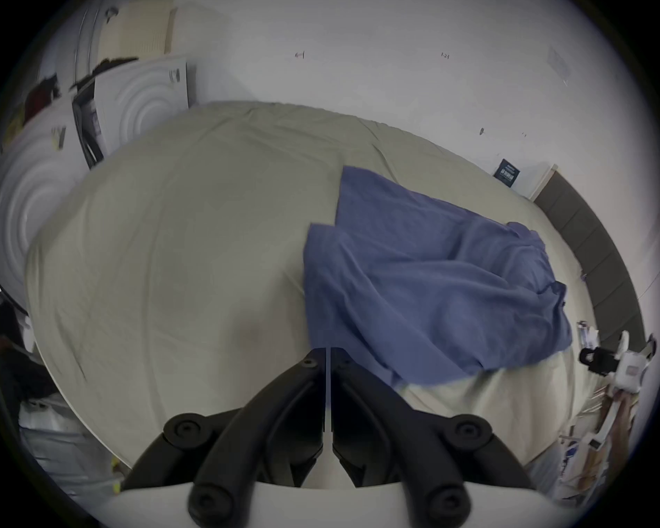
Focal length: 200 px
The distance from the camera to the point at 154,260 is 0.157 m.
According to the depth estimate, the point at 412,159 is 0.408 m from the camera.
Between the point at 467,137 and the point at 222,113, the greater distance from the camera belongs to the point at 467,137.
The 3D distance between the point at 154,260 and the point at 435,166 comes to 0.601 m.
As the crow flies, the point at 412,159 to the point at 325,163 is 0.251 m.
